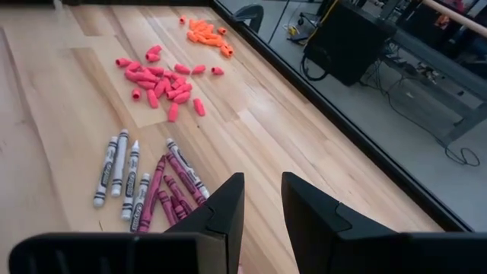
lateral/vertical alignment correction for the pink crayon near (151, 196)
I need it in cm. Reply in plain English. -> Jog 10 cm to the left and 8 cm down.
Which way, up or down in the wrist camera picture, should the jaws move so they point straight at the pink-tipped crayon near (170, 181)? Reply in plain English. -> Camera frame says down.
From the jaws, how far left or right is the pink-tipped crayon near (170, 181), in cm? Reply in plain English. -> Looks like 9 cm to the left.
